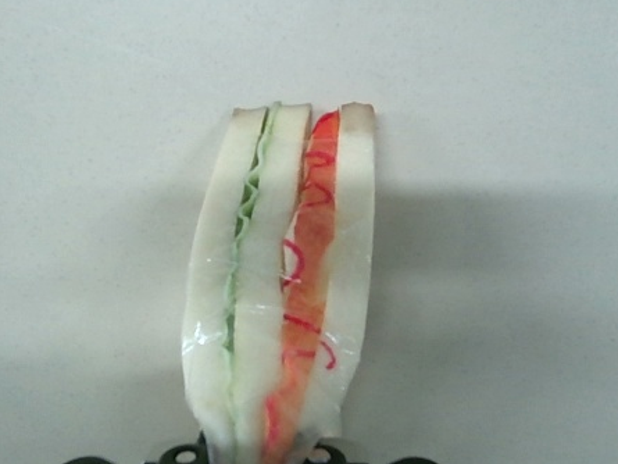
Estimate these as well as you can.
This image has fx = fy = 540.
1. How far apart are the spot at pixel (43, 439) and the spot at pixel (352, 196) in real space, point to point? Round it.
16 cm
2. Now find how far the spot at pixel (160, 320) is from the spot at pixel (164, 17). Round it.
11 cm
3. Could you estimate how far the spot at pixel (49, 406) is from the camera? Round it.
21 cm
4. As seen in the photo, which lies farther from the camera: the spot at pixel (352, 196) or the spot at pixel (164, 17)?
the spot at pixel (164, 17)
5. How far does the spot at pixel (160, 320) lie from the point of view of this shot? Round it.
20 cm
